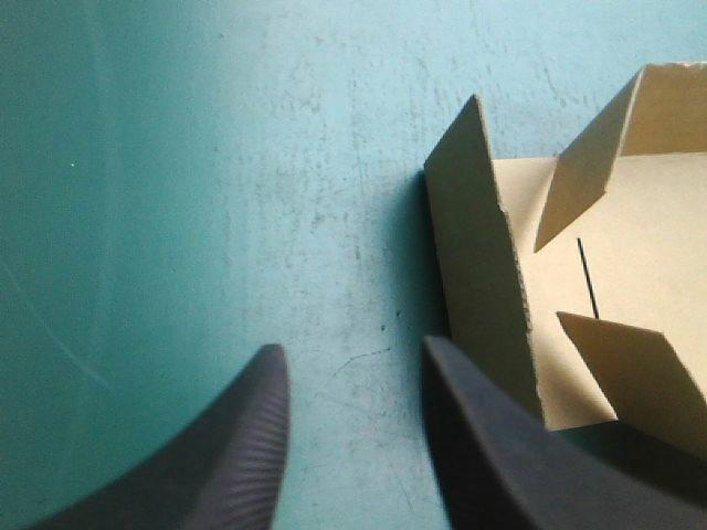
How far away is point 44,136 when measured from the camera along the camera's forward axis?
0.316 m

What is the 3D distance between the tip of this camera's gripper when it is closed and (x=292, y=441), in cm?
19.8

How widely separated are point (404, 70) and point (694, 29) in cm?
25.6

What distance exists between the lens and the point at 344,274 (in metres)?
0.330

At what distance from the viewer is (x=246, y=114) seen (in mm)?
345

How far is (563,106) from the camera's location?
39.8 cm

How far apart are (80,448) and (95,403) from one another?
2.2 cm

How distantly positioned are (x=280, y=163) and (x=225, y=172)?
0.110 ft

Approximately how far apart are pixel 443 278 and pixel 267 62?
0.180m

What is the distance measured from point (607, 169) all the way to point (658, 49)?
221 mm

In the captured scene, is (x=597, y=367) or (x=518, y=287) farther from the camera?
(x=597, y=367)

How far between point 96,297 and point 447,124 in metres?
0.244

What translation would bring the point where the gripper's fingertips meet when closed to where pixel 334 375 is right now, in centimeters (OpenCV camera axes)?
(-1.0, 4.7, 19.3)

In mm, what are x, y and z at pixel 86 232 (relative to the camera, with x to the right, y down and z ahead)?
(-146, -3, 306)

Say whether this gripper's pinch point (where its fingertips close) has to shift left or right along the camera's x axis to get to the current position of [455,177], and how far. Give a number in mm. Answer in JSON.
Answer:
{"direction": "right", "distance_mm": 58}

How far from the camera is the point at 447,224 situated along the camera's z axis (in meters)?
0.322

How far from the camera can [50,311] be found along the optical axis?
0.958ft

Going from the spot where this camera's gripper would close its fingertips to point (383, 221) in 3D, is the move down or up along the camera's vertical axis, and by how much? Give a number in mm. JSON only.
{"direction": "up", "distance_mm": 42}

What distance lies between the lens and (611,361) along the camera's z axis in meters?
0.298

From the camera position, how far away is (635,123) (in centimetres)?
35.3

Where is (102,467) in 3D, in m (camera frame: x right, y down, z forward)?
(-0.124, 0.115, 0.277)

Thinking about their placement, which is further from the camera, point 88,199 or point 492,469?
point 88,199

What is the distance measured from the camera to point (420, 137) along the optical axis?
366 mm

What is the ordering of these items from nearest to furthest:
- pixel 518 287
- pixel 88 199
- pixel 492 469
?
pixel 492 469 → pixel 518 287 → pixel 88 199

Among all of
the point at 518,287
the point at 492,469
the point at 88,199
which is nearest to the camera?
the point at 492,469

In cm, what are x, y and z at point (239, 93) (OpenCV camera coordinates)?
(-7.0, -9.2, 34.8)
